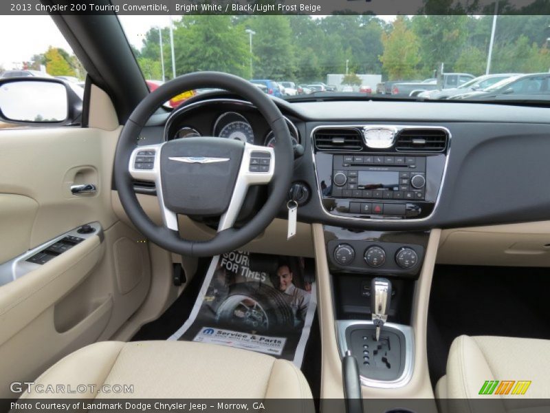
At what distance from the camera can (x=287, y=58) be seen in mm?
1548

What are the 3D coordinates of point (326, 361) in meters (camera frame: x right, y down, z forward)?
(0.18, 0.54, 1.37)

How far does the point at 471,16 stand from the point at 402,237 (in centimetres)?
85

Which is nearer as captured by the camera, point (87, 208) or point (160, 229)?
point (160, 229)

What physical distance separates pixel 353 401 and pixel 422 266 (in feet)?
2.00

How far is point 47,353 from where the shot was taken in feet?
4.18

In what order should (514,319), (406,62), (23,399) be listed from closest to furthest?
(23,399) < (406,62) < (514,319)

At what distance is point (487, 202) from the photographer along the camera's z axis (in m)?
1.37

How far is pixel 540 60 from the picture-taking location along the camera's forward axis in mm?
1500

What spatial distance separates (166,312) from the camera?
2016 millimetres

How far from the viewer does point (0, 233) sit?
1.25 m

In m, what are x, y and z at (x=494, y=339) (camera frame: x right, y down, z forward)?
(0.66, 0.40, 1.17)

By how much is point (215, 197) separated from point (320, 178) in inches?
17.2

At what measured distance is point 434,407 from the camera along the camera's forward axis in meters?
1.21

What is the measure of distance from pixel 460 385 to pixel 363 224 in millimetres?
574

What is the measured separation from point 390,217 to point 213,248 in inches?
25.4

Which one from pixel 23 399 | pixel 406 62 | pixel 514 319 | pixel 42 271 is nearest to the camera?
pixel 23 399

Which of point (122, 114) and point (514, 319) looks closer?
point (122, 114)

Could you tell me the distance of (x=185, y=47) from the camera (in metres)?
1.47

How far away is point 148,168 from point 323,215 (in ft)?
2.05

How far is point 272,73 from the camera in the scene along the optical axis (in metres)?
1.55

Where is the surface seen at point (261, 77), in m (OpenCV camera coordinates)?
(-0.05, -0.50, 1.51)

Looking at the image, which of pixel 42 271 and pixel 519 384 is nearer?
pixel 519 384
